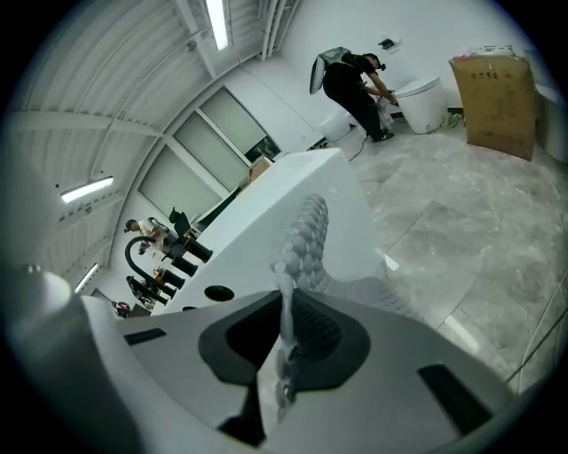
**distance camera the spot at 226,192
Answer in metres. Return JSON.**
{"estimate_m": 3.08}

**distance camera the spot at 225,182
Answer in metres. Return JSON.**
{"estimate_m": 3.05}

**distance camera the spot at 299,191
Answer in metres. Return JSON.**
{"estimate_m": 0.32}

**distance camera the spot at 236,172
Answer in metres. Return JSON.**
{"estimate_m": 3.01}

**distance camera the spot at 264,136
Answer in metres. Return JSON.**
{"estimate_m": 2.76}

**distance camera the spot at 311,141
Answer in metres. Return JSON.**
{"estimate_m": 2.92}

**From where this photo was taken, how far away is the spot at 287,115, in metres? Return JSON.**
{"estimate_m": 2.57}

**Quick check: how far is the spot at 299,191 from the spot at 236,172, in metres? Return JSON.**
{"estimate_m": 3.22}

